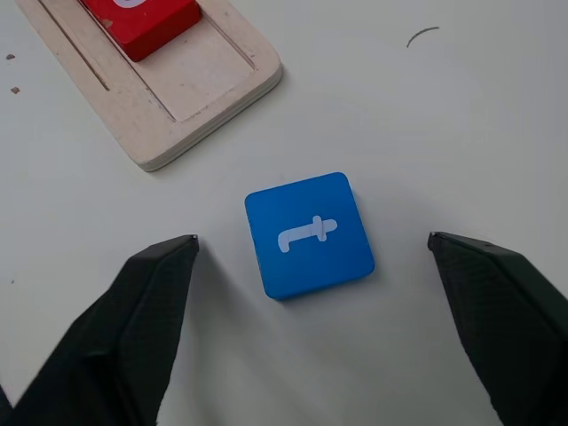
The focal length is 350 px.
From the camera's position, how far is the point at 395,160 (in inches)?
4.67

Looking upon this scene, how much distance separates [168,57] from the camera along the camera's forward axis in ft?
0.42

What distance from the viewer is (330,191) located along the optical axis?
4.05 inches

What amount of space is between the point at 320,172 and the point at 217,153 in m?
0.04

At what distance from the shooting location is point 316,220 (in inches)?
3.94

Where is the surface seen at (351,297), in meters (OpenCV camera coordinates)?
(0.021, 0.025, 0.104)

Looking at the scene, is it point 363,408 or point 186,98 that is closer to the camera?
point 363,408

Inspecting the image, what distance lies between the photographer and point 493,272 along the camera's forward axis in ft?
0.24

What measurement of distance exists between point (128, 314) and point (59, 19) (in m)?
0.13

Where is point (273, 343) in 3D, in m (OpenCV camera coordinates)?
(-0.002, 0.038, 0.101)

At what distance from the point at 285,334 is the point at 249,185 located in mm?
49

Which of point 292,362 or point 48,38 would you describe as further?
point 48,38

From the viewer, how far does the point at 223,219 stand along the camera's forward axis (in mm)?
114

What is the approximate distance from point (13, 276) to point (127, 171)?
0.05 meters

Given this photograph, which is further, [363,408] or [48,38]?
[48,38]

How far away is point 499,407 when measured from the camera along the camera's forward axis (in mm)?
71

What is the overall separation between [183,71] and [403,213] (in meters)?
0.09

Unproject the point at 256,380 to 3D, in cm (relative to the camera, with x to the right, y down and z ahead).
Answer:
(-0.6, 4.7, 9.8)

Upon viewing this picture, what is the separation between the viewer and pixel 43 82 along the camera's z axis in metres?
0.13

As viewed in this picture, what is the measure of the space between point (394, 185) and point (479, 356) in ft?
0.19

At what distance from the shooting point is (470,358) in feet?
0.26
